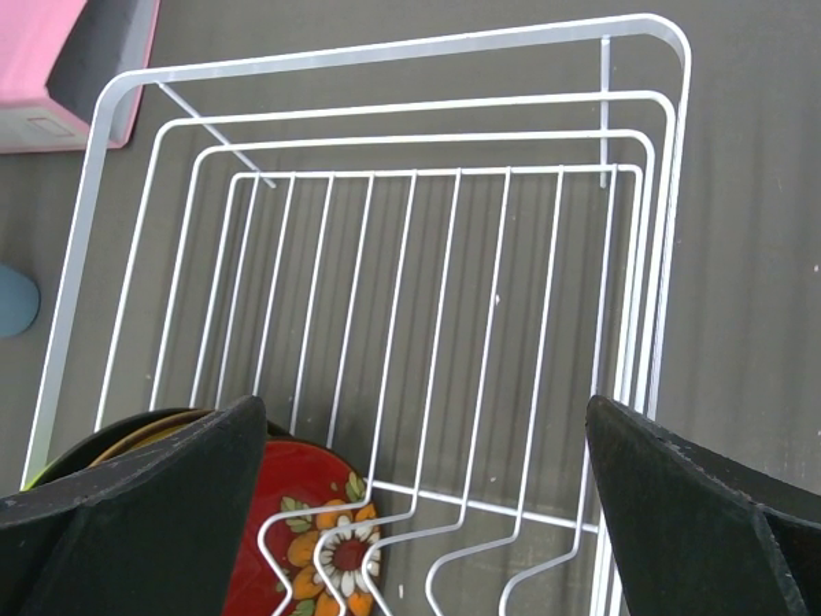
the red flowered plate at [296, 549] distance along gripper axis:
19 millimeters
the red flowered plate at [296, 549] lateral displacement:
left 75 millimeters
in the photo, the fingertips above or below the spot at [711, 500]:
above
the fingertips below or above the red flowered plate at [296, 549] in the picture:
above
